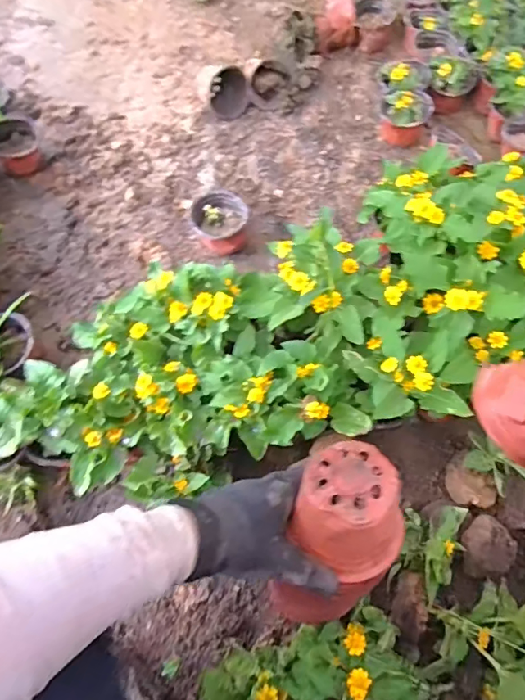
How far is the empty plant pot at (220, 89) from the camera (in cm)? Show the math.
Endpoints: (223, 65), (223, 120)
Real span ≈ 11.2 cm
Apparent span = 120 - 65 = 55 px
Focal length ≈ 490 px
Distance from the camera = focal length * real span / apparent span = 490 * 11.2 / 55 = 99.8 cm
